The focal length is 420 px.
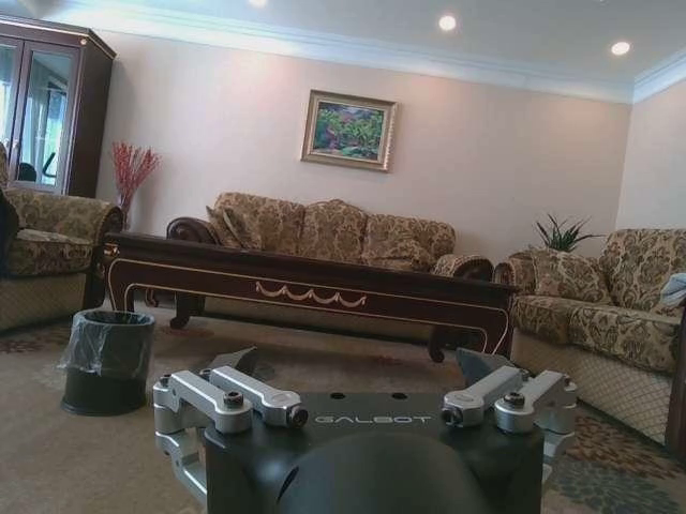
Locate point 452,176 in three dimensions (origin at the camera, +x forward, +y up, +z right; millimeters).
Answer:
(3809, 763, 1044)

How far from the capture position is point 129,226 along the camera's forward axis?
3528 millimetres

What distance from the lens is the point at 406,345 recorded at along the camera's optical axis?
280.2 cm

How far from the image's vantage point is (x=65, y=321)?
2185mm

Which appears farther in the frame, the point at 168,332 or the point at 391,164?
the point at 391,164

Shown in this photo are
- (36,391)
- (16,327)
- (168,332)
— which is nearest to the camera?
(36,391)

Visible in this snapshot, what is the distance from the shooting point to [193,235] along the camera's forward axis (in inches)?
110.79

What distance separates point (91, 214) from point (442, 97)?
302.2cm

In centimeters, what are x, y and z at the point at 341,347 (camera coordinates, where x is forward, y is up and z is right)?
(250.1, -52.2, 2.0)

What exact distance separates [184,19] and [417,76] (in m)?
2.159

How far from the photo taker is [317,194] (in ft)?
12.423

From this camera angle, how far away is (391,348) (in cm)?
265.7

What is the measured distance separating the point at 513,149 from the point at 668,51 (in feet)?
4.327

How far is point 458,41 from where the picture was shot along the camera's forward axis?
3574 mm

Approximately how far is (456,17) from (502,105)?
0.948m

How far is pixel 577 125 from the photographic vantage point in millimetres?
3845

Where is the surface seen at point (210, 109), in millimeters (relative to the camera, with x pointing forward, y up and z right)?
(3758, 1354, -1145)

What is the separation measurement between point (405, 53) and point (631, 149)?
2.241 metres

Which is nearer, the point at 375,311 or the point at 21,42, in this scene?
the point at 375,311

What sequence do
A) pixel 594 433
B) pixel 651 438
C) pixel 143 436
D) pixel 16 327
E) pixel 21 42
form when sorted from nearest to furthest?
pixel 143 436 → pixel 651 438 → pixel 594 433 → pixel 16 327 → pixel 21 42

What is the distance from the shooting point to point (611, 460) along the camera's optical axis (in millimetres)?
1303

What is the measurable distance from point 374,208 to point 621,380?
2.494m

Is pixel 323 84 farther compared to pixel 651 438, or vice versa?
pixel 323 84
